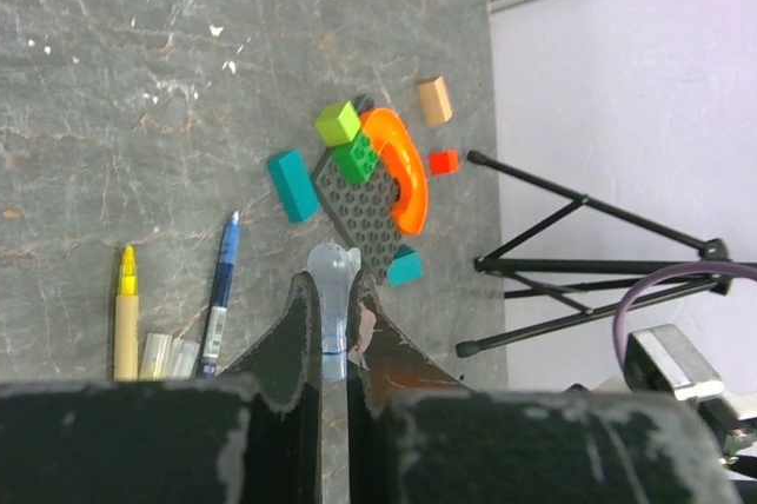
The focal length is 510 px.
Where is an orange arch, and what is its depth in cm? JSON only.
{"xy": [385, 130], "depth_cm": 45.7}
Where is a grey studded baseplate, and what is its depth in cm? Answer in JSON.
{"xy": [354, 203], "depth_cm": 44.0}
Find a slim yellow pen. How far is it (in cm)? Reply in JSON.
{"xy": [125, 316], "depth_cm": 25.4}
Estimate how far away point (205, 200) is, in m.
0.315
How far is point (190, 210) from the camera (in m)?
0.304
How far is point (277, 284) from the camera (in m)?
0.362
